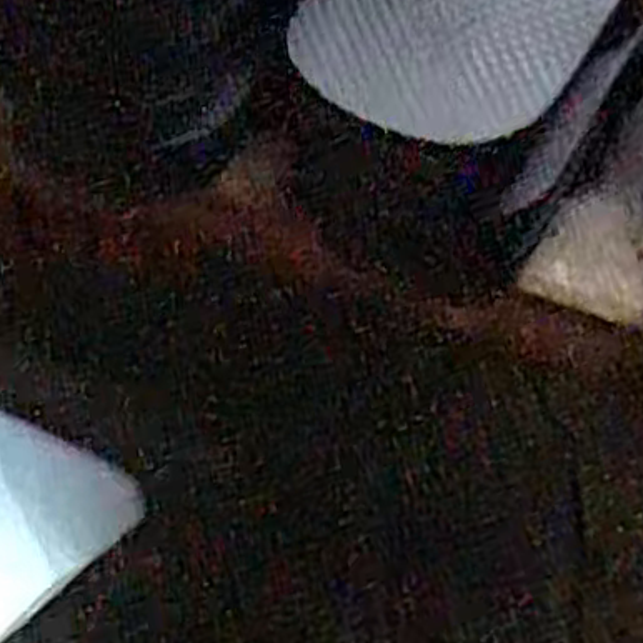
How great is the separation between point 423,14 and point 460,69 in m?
0.023

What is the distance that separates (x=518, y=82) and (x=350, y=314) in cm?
15.3

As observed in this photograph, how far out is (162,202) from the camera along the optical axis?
426 mm

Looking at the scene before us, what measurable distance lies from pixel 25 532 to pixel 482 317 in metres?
0.194

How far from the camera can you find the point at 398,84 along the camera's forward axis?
0.318 m

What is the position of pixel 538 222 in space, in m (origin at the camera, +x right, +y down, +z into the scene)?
(0.082, -0.038, 0.422)

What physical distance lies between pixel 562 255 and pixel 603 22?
0.360 ft

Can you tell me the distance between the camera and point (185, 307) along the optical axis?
45.0 cm

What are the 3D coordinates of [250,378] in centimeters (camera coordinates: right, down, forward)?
(-3.0, 2.3, 46.3)

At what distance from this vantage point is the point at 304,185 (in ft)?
1.383

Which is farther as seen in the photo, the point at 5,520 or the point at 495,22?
the point at 5,520

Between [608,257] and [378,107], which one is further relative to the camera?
[608,257]

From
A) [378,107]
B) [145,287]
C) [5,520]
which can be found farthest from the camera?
[145,287]

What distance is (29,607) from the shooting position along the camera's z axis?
1.241ft

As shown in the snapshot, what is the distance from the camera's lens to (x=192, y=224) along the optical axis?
1.414ft

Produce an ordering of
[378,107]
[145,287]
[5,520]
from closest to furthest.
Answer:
[378,107] < [5,520] < [145,287]

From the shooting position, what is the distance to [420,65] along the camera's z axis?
321 millimetres

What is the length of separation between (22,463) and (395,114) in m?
0.221

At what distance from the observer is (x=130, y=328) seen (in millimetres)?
456

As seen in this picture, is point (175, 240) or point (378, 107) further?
point (175, 240)

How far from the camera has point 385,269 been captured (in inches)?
17.32

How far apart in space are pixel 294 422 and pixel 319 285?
0.063 m

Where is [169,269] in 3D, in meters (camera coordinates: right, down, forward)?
(-0.062, -0.021, 0.441)
